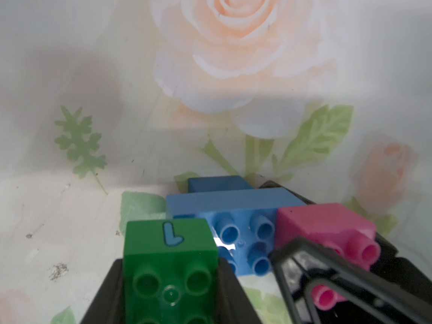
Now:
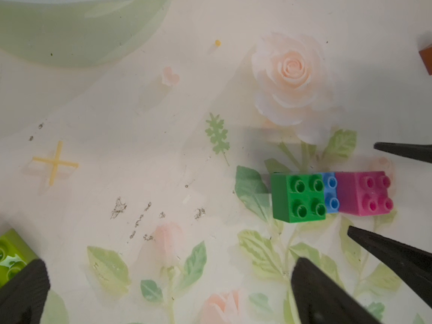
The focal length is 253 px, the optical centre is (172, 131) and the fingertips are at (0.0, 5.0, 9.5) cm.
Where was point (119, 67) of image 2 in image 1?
out of view
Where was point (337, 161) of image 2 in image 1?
[309, 161]
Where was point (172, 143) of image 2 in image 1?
out of view
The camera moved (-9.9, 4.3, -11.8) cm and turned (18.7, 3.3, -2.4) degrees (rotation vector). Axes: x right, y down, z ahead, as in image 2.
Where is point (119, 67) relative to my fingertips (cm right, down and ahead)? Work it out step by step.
In image 1: out of view, so can't triangulate
Estimated depth: about 22.4 cm
Right of the camera: about -4.7 cm
Down from the camera: about -5.3 cm
From the fingertips = (right, down, depth) - fingertips = (-4.7, -5.3, 22.4) - (0.0, 5.0, 9.5) = (-4.7, -10.3, 12.9) cm
If I closed now, would that point be between the fingertips? no
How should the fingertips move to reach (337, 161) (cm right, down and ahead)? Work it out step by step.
In image 1: (309, 161)
Lens distortion: small
Without the rotation = (309, 161) rotated by (-18.7, -3.3, 2.4) degrees = (300, 255)
Shift in y = 255 - 161 = 94 px
Pixels from centre = 255 - 131 = 124 px
Depth = (focal length * move down - pixels from centre * move ahead) / shift = (253 * 4.3 - 124 * (-11.8)) / 94 = (1087.9 - (-1463.2)) / 94 = 2551.1 / 94 = 27.1 cm
Right of the camera = (x - centre x) * depth / focal length = (337 - 172) * 27.1 / 253 = 17.7 cm
Down from the camera = (y - centre y) * depth / focal length = (161 - 131) * 27.1 / 253 = 3.2 cm
From the fingertips = (right, down, depth) - fingertips = (17.7, 3.2, 27.1) - (0.0, 5.0, 9.5) = (17.7, -1.8, 17.6) cm
If I closed now, would that point be between the fingertips? no
